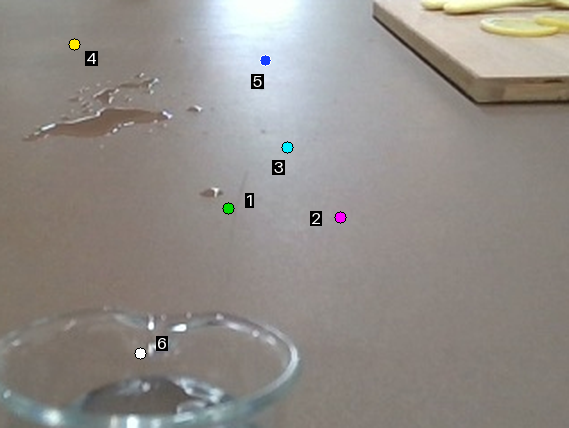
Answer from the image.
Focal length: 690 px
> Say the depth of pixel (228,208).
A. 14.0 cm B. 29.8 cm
B
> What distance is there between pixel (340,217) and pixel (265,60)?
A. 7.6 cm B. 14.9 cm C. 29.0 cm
C
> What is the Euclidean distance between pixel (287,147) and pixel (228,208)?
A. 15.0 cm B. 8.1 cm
B
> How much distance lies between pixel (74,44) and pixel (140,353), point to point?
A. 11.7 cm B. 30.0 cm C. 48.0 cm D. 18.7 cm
C
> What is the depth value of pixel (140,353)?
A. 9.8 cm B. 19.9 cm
B
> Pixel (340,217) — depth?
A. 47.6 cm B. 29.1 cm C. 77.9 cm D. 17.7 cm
B
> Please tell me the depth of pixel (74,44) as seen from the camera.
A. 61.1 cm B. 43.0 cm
A
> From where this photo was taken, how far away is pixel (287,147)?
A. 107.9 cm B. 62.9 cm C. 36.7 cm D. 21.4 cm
C
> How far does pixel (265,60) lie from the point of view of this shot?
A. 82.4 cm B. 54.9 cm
B
